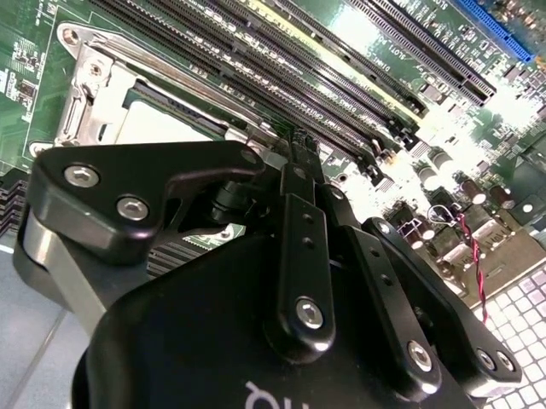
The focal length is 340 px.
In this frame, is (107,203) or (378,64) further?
(378,64)

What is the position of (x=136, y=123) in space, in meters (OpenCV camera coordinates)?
(-0.055, -0.032, 0.137)

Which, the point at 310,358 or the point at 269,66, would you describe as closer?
the point at 310,358

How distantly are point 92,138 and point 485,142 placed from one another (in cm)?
17.4

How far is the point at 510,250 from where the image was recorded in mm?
161

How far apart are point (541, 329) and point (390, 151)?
96mm

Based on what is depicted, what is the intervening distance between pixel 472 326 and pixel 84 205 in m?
0.103

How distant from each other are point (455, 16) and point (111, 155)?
12.8 centimetres

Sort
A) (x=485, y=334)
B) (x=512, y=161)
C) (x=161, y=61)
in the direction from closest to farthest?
1. (x=485, y=334)
2. (x=161, y=61)
3. (x=512, y=161)

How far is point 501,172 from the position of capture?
16.2 cm

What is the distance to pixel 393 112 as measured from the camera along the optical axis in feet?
0.454

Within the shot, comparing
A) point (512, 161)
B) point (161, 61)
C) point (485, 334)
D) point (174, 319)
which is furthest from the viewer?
point (512, 161)

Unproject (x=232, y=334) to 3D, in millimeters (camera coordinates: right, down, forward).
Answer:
(-7, 25, 64)

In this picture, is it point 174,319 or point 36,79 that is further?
point 36,79

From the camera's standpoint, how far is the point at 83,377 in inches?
2.16

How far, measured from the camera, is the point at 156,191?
0.270ft

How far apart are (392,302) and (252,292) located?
0.035m

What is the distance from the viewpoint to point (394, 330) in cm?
7.4

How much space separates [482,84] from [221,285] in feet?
0.406

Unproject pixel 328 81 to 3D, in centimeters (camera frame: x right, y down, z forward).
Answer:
(2.3, -4.8, 13.4)

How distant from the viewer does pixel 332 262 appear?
10.0 cm

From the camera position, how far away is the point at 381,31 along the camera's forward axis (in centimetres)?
12.4

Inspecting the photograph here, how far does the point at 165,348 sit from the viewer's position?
0.055 metres
